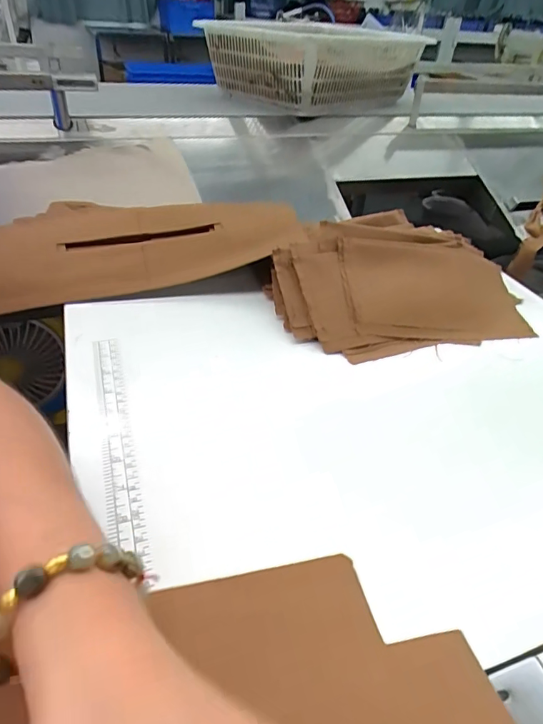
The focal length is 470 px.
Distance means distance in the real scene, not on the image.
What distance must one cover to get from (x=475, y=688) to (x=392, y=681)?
4.2 cm

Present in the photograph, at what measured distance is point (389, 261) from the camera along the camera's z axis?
50.0 cm

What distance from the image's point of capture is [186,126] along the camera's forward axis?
0.846 m

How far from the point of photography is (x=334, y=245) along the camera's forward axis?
1.642 feet

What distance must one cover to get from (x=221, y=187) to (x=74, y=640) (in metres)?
0.813

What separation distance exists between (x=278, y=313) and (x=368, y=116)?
734 mm

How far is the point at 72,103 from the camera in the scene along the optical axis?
2.590ft

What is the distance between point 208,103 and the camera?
1026 mm

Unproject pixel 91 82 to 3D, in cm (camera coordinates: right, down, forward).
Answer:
(-29.2, -45.4, 76.7)

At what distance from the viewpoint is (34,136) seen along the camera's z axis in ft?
2.533

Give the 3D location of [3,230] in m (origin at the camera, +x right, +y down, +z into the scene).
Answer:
(-0.299, -0.146, 0.527)

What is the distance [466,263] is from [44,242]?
0.459 meters

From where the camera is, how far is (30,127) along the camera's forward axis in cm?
77.0

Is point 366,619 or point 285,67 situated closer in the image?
point 366,619

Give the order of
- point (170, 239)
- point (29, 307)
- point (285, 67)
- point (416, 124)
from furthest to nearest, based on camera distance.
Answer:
point (416, 124)
point (285, 67)
point (170, 239)
point (29, 307)

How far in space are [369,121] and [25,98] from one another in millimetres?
672

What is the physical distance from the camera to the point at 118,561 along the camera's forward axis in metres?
0.190

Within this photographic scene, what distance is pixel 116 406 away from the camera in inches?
19.71

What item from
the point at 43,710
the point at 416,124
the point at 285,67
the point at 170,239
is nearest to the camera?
the point at 43,710

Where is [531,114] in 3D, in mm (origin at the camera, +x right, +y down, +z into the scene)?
(601, -571, 1089)

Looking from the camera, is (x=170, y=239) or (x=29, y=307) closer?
(x=29, y=307)

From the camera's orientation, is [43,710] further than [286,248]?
No

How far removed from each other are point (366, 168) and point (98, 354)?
802 mm
